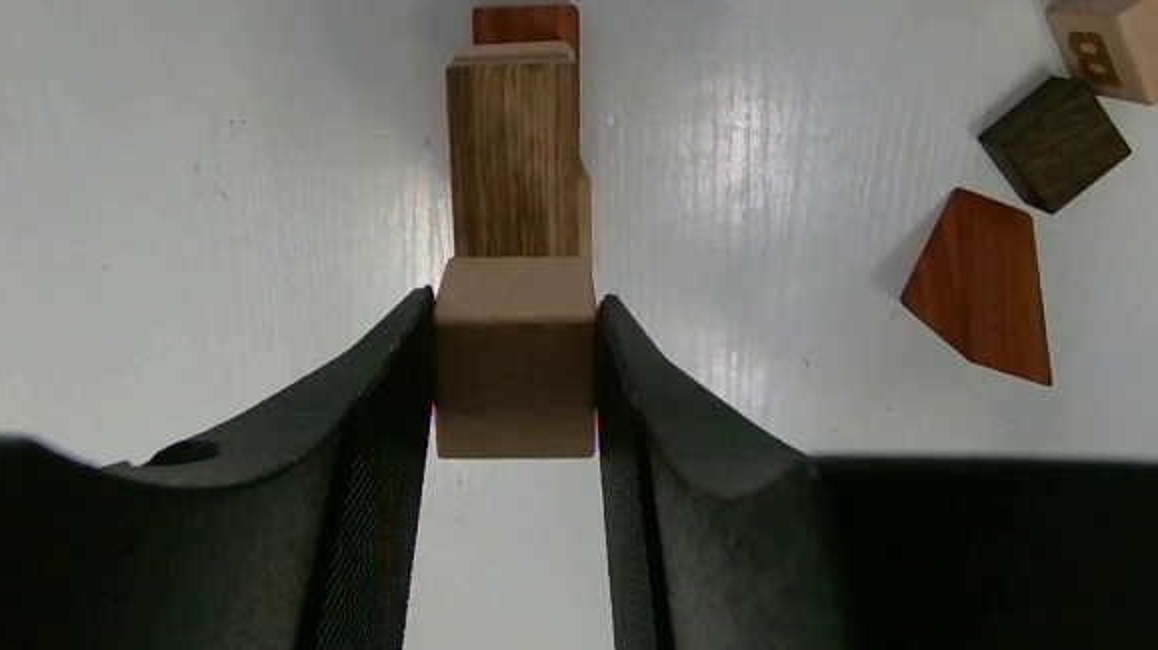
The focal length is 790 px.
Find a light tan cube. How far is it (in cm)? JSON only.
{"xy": [1121, 29], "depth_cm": 20.7}
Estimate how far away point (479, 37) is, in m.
0.22
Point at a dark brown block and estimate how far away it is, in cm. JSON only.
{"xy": [1055, 147], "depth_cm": 23.2}
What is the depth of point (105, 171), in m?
0.24
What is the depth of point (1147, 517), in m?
0.03
